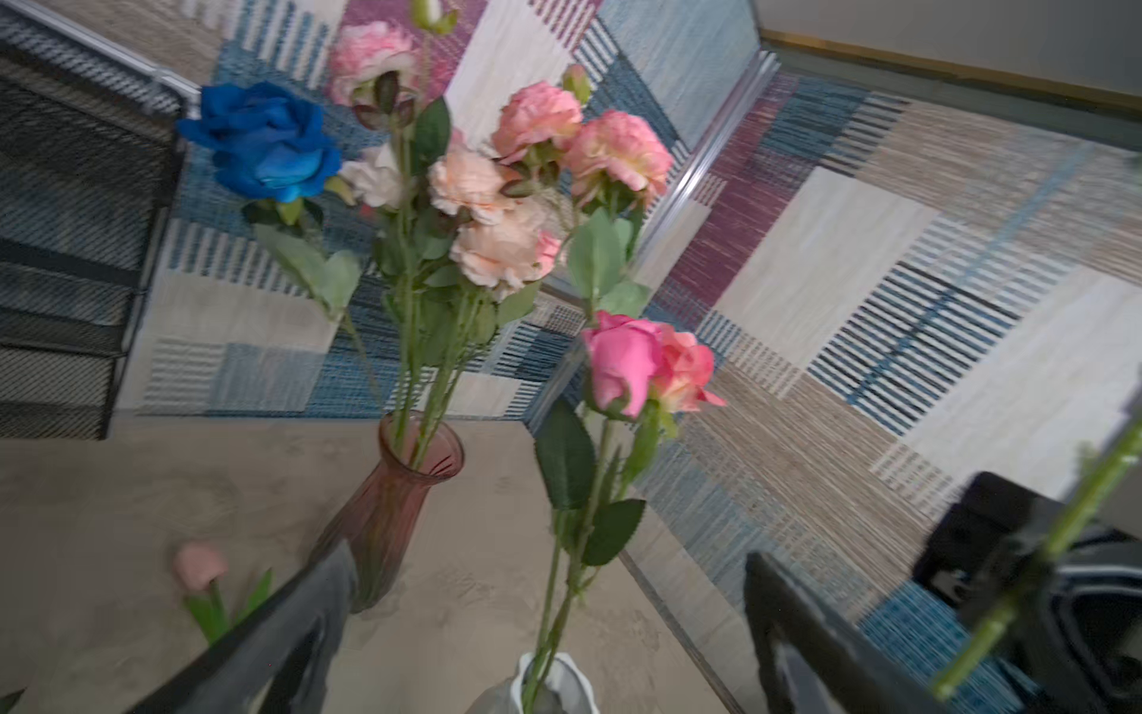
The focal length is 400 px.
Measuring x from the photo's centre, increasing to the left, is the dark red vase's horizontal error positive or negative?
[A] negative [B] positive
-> [B] positive
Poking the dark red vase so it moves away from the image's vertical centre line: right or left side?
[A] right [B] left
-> [A] right
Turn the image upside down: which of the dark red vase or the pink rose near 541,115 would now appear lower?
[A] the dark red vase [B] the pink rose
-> [B] the pink rose
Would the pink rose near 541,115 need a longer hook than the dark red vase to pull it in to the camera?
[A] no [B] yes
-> [A] no
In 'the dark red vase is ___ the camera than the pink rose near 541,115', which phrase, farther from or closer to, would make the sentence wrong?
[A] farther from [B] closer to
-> [B] closer to
